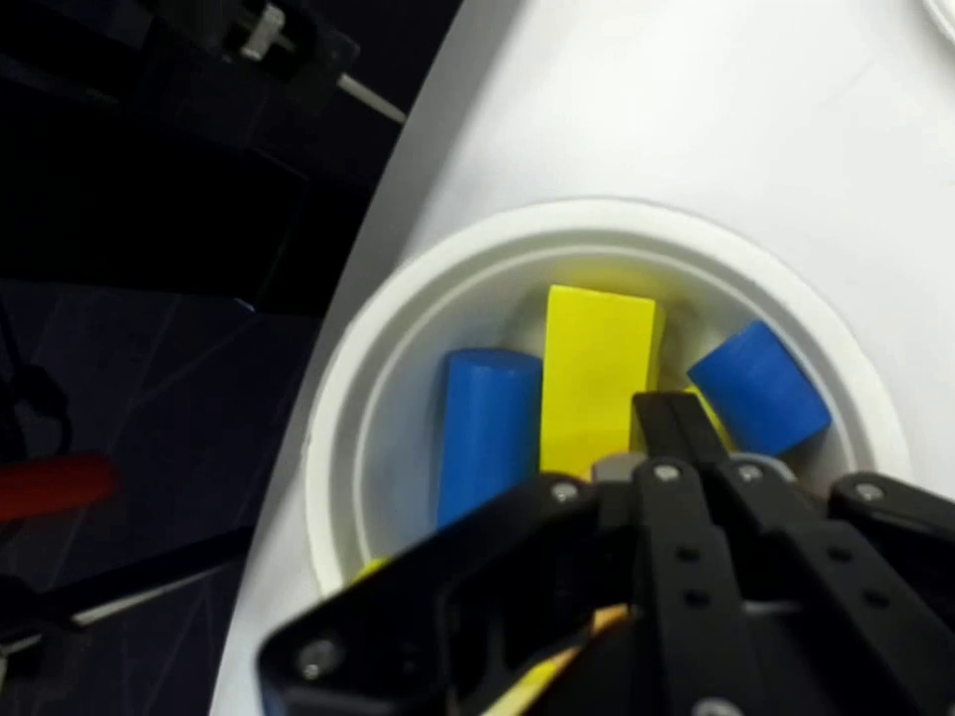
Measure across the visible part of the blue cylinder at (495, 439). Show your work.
Real size ≈ 2.9 cm
Edges: (438, 438), (538, 441)
Size in pixels = √((538 − 438)² + (441 − 438)²) = 100 px
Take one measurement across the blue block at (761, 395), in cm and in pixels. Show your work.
Real size ≈ 3.1 cm
Edges: (725, 341), (796, 448)
Size in pixels = √((796 − 725)² + (448 − 341)²) = 128 px
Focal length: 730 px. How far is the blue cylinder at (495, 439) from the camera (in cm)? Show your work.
Distance = focal length × real size ÷ size in pixels = 730 × 2.9 ÷ 100 = 21.2 cm
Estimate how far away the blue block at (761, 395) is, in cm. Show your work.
Distance = focal length × real size ÷ size in pixels = 730 × 3.1 ÷ 128 = 17.7 cm
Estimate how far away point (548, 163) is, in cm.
24.4
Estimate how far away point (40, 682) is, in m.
0.212
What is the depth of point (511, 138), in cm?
24.7
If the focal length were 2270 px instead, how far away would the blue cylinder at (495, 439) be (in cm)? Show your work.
Distance = focal length × real size ÷ size in pixels = 2270 × 2.9 ÷ 100 = 65.8 cm
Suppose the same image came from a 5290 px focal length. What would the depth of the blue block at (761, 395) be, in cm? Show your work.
Distance = focal length × real size ÷ size in pixels = 5290 × 3.1 ÷ 128 = 128.1 cm
